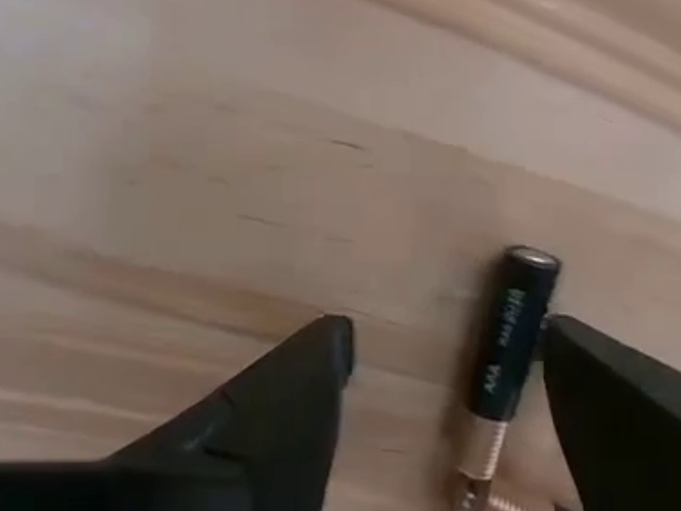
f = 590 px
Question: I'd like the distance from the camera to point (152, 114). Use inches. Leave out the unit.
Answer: 3.3

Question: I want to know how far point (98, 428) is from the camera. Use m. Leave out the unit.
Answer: 0.101

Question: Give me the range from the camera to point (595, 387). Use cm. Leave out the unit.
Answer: 7.9

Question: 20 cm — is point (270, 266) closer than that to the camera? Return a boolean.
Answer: True

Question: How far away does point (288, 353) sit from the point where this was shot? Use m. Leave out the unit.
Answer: 0.088

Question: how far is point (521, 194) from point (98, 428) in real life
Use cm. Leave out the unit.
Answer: 7.9

